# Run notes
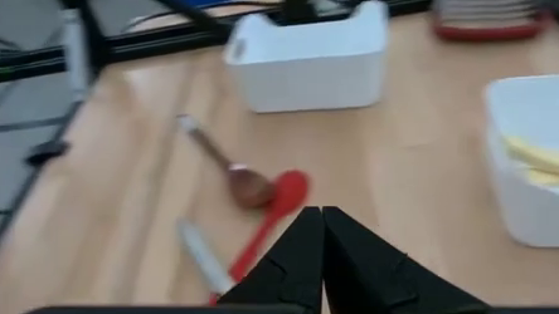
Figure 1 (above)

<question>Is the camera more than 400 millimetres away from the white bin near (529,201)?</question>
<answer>No.</answer>
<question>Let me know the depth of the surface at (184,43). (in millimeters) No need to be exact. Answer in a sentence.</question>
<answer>It's 713 millimetres away.</answer>
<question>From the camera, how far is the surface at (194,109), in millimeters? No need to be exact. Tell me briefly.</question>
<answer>Approximately 581 millimetres.</answer>
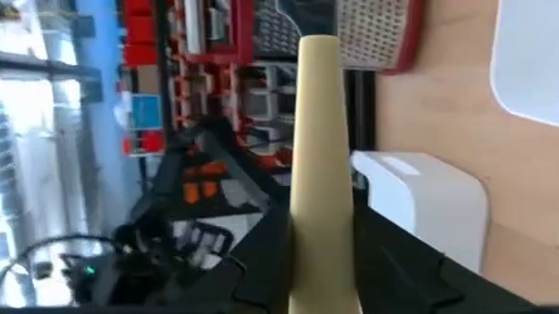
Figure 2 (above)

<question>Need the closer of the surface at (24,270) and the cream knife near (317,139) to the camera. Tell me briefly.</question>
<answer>The cream knife near (317,139), I think.</answer>
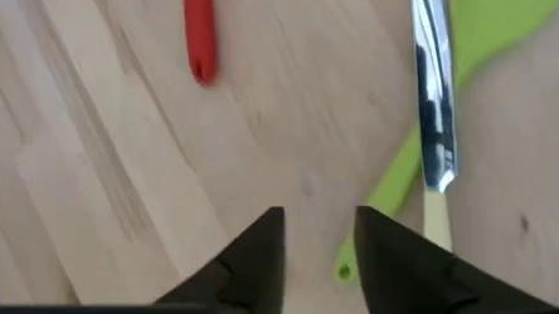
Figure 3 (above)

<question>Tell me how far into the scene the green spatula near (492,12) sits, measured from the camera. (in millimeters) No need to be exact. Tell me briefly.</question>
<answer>Close to 181 millimetres.</answer>
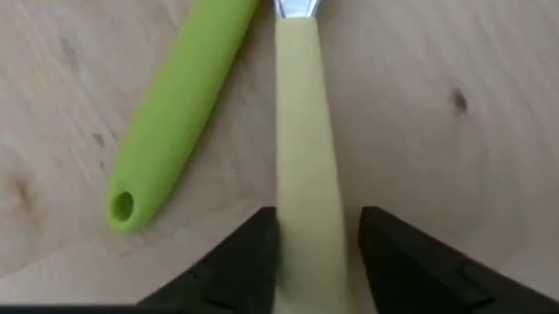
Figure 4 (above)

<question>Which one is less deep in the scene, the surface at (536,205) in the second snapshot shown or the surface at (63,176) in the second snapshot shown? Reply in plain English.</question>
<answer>The surface at (536,205) in the second snapshot shown, I think.</answer>
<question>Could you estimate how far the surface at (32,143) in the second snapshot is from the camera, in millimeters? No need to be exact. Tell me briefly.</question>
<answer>About 3933 millimetres.</answer>
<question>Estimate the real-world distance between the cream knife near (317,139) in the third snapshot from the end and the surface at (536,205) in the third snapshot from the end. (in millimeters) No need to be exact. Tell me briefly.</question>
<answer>Somewhere around 291 millimetres.</answer>
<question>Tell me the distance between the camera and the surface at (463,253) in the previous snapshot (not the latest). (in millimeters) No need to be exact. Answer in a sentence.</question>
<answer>It's about 210 millimetres away.</answer>
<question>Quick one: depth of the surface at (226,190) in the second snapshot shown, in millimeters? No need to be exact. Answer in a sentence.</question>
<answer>I'd estimate 2765 millimetres.</answer>
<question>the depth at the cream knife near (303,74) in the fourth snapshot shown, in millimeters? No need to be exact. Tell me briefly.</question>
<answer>90 millimetres.</answer>
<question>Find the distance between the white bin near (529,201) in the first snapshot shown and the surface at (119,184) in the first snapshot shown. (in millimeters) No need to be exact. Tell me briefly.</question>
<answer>roughly 427 millimetres</answer>
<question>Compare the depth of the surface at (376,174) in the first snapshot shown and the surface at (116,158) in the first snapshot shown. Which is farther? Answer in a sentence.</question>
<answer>The surface at (116,158) in the first snapshot shown is the farther one.</answer>
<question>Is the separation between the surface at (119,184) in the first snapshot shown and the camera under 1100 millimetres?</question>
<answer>Yes.</answer>
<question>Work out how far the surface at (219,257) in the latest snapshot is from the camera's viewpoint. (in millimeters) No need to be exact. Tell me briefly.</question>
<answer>Around 75 millimetres.</answer>
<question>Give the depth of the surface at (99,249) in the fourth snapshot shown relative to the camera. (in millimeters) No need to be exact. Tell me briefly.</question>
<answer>97 millimetres or so.</answer>
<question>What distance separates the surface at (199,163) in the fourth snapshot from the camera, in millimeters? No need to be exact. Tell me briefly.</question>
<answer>Maybe 98 millimetres.</answer>
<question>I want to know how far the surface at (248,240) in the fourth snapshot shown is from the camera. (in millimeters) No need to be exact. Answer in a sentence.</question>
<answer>I'd estimate 81 millimetres.</answer>
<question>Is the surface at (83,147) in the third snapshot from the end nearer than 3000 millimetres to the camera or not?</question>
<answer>No.</answer>
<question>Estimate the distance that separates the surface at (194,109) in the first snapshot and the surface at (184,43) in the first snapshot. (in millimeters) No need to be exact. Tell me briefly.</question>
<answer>Estimated: 192 millimetres.</answer>
